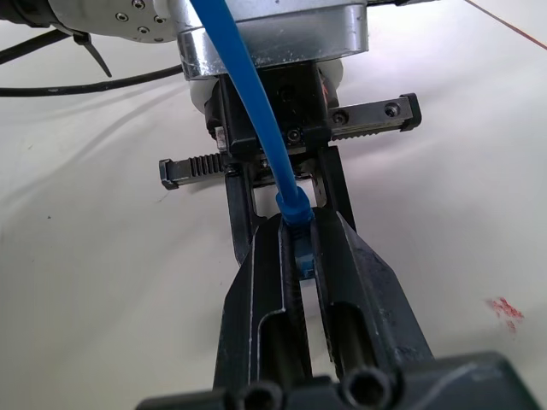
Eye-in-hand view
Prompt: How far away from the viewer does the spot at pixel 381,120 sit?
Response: The estimated depth of the spot at pixel 381,120 from the camera is 13.8 cm.

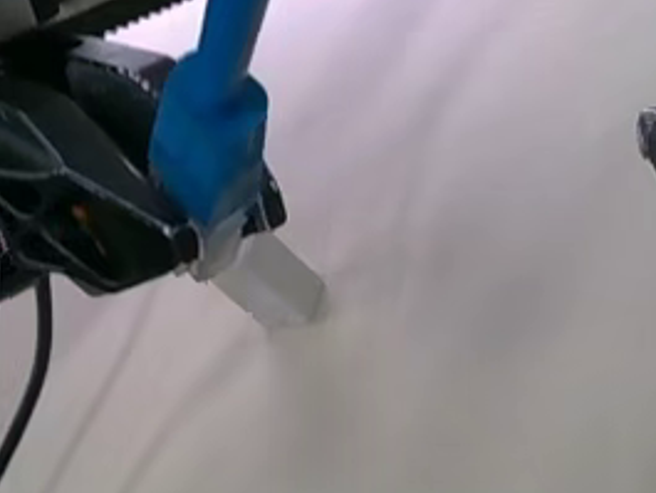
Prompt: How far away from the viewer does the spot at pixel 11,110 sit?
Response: The estimated depth of the spot at pixel 11,110 from the camera is 14.5 cm.

